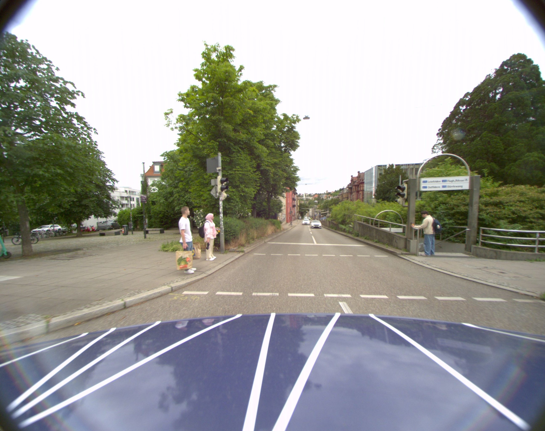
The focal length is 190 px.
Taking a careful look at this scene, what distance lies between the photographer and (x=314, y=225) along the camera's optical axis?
111ft

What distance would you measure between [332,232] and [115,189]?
28704mm

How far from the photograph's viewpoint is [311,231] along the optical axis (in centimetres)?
2461

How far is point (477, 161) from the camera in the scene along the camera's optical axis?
2310 cm

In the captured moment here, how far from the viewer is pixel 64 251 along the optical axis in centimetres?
998

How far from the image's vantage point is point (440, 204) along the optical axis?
9492 millimetres

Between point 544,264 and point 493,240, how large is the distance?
4.33 ft

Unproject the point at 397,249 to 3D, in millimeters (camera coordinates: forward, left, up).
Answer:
(8545, -5543, -1417)

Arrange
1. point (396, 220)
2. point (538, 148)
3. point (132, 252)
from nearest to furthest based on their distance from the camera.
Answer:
point (132, 252) → point (396, 220) → point (538, 148)

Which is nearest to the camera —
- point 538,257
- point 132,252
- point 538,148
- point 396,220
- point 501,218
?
point 538,257

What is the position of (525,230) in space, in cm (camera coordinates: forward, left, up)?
(634, -836, -43)

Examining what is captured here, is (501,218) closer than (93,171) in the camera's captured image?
Yes

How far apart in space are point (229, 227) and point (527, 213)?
36.4 feet

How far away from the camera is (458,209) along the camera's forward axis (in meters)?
8.78

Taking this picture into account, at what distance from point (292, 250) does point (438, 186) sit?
6.65 m

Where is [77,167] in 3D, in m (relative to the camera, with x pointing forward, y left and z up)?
(9.08, 9.30, 2.35)

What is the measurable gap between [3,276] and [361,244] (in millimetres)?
15101

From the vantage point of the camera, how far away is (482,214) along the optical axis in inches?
292

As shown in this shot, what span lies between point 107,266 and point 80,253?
4.48 metres

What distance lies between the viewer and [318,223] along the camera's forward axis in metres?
33.7

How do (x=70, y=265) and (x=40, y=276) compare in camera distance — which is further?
(x=70, y=265)

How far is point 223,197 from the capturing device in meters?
7.65
